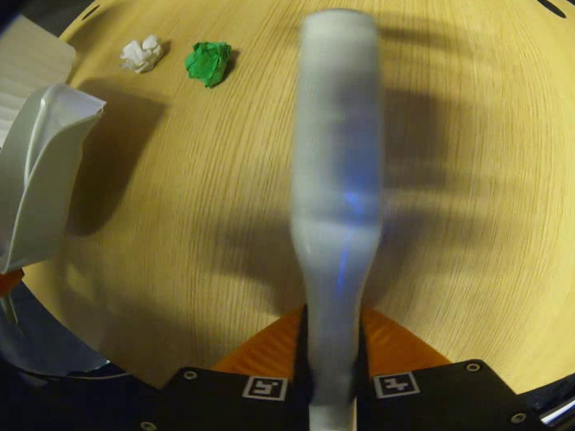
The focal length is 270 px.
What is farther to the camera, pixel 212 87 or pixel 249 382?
pixel 212 87

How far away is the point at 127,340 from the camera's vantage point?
0.195 meters

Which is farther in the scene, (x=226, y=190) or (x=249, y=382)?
(x=226, y=190)

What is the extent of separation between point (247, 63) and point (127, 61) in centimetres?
12.0

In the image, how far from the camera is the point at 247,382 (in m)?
0.071

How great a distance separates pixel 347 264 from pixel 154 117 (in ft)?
0.603

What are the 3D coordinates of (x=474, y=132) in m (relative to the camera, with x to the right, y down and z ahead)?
(0.105, -0.053, 0.113)

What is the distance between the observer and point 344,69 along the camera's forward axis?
9.4 cm

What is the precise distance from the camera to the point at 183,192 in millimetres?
166

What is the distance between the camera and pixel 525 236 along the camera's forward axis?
108 mm

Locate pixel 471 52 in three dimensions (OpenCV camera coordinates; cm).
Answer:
(11.7, -12.2, 10.5)

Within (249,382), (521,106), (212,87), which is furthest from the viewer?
(212,87)

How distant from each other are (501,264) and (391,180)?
3.62 inches

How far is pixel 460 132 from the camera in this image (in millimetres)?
115

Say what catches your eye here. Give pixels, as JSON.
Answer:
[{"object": "broom", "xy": [336, 171]}]

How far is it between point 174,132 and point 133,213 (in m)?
0.077

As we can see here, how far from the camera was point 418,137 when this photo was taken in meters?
0.124

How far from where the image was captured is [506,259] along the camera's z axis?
0.112 meters
